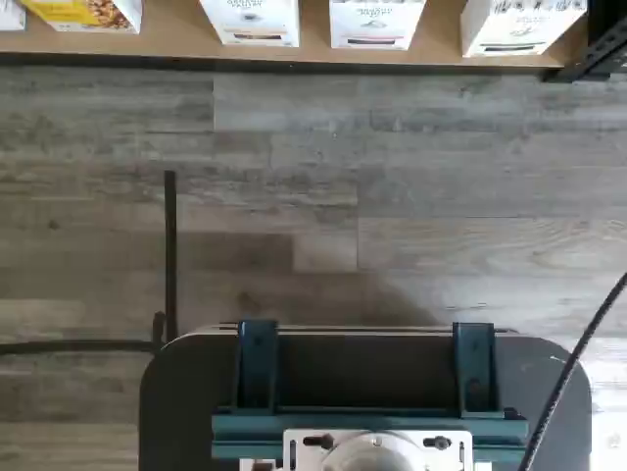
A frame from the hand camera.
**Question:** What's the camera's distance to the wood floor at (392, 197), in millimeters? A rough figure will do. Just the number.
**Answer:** 992

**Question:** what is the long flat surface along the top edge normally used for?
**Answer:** holding or storing items

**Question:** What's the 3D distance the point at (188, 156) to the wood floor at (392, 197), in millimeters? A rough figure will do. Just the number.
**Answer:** 352

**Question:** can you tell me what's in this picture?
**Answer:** a gripper is seen from above over a grayish wood-look floor, with a shelf holding several mostly white boxes along the top and black cables or rods at the sides.

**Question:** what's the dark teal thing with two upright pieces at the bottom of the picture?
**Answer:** it looks like the robot's own gripper, with two upright jaws.

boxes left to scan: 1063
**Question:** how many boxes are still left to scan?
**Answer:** there are 1063 boxes left to scan.

